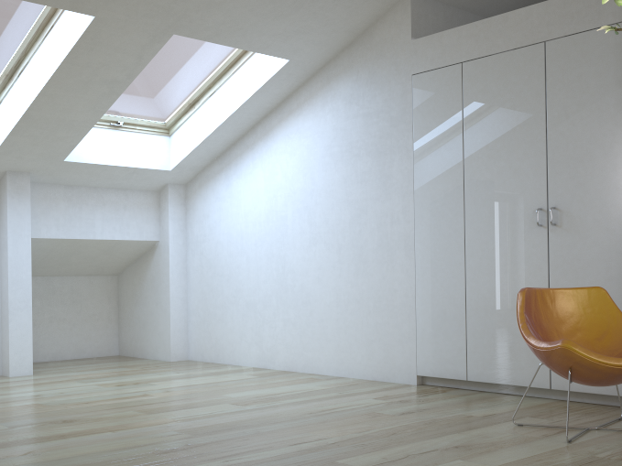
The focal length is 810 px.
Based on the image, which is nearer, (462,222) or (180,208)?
(462,222)

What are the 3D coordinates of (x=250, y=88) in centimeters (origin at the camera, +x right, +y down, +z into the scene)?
(-50, -119, 676)

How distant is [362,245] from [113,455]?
3.05m

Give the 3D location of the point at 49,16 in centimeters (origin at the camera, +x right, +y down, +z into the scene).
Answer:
(-181, -149, 574)

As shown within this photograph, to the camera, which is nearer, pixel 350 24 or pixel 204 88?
pixel 350 24

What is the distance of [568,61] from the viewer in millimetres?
5008

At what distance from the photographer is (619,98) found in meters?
4.75

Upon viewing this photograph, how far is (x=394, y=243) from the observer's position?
237 inches

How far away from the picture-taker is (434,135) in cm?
576

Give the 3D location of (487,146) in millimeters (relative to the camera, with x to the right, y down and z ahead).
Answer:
(1175, -570, 5427)

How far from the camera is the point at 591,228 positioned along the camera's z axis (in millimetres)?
4852

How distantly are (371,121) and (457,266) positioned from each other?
54.0 inches

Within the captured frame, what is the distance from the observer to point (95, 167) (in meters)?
7.20

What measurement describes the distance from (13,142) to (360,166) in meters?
2.73

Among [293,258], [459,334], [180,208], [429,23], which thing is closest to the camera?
[459,334]

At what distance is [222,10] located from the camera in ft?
18.3

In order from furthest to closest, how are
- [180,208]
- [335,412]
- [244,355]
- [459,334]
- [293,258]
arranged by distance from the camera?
1. [180,208]
2. [244,355]
3. [293,258]
4. [459,334]
5. [335,412]

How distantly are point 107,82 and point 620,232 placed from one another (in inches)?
146

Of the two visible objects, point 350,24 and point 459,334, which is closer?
point 459,334

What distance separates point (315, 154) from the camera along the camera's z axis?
6668mm

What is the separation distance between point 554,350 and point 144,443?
2017 millimetres

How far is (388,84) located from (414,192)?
856mm

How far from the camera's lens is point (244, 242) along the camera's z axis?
732cm
